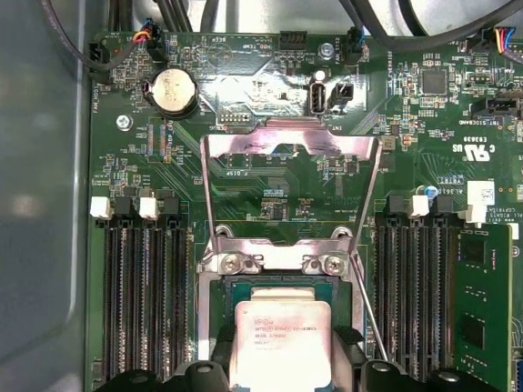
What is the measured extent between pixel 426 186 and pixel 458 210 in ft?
0.062

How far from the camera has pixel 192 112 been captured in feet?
0.559

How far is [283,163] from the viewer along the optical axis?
0.169 m

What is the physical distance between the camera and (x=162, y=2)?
0.598 feet

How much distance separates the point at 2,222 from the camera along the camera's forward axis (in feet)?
0.381

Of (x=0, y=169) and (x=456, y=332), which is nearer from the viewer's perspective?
(x=0, y=169)

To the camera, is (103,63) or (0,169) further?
(103,63)

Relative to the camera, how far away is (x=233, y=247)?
16.4cm

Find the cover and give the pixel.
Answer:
(288, 134)

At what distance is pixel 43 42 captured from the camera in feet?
0.452

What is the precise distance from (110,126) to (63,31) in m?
0.044

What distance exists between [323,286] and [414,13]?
5.79 inches

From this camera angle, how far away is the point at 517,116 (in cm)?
17.1

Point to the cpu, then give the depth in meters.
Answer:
(283, 349), 0.155 meters

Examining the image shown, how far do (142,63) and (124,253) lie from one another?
8.9cm

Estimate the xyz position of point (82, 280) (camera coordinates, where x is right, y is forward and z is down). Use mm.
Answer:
(-81, 163, 38)

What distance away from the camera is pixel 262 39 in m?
0.172

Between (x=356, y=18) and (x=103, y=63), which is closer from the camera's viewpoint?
(x=356, y=18)

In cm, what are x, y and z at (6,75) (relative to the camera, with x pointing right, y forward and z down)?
(-8.3, 11.8, -3.9)
